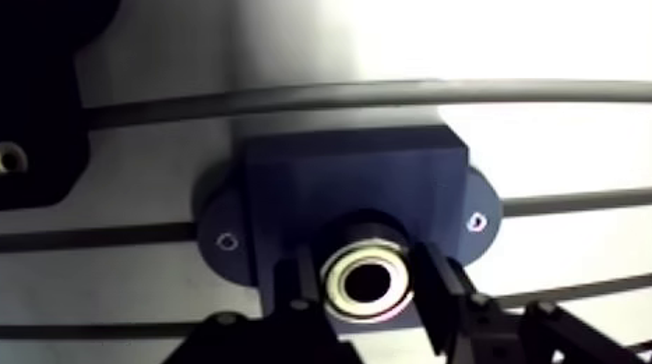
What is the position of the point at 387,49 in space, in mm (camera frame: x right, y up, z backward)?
(22, 47, -184)

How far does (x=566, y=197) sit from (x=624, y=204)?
0.108ft

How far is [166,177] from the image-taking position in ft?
0.643

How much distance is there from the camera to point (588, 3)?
18.2 centimetres

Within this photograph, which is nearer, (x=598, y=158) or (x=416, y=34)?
(x=416, y=34)

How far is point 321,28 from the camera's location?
0.586 ft

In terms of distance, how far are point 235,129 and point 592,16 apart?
0.477 feet

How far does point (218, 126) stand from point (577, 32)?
14.2 centimetres

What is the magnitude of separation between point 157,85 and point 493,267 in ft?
0.519

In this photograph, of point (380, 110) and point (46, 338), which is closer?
point (380, 110)

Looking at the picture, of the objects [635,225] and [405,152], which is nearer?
[405,152]

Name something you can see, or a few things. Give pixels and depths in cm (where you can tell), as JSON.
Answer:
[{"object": "metal ring bearing", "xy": [367, 285]}, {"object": "dark blue housing", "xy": [346, 188], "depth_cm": 17.7}]

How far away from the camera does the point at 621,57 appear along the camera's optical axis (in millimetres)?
192

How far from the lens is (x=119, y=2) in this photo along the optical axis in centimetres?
16.4

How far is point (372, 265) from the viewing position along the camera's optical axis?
0.577 ft

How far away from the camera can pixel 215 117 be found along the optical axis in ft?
0.620

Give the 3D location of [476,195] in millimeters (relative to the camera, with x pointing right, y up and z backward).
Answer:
(58, -5, -200)

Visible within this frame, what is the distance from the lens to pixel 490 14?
18.1cm
